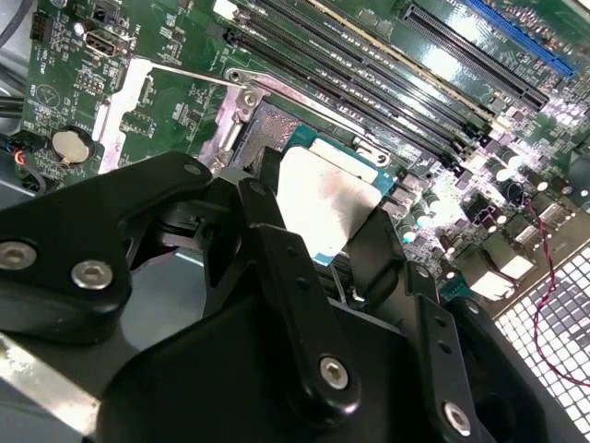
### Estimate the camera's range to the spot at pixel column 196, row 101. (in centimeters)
About 19.8 centimeters

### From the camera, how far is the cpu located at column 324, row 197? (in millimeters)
About 151 millimeters

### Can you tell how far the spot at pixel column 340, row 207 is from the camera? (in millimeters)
About 154 millimeters

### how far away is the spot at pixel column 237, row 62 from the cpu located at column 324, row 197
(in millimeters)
About 90 millimeters

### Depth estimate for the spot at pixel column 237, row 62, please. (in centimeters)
About 18.6 centimeters

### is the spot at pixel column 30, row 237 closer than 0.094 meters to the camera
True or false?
True

